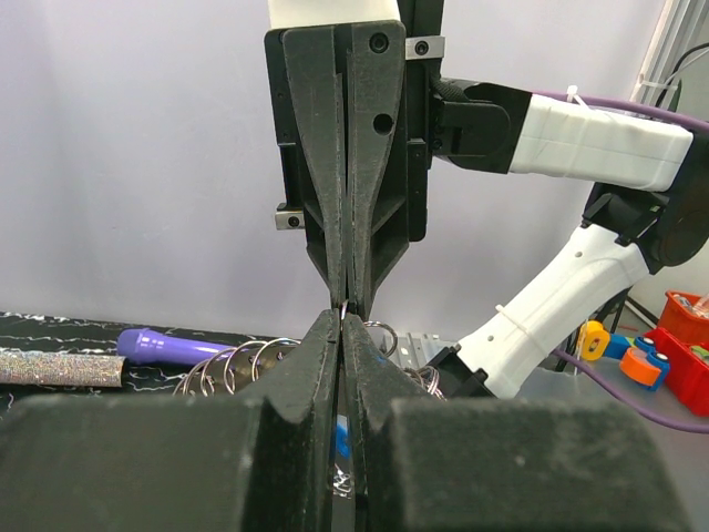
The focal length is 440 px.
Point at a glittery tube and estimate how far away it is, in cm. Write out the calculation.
Position in the image: (20, 366)
Edge pixels: (61, 384), (62, 353)
Size in pixels = sqrt((62 - 61)**2 + (384 - 353)**2) = 31 px
Actual size ~ 3.9 cm
Distance = focal length * actual size / size in pixels = 440 * 3.9 / 31 = 55.4 cm
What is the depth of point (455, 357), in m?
0.452
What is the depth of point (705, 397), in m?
0.652
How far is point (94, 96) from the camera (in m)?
0.576
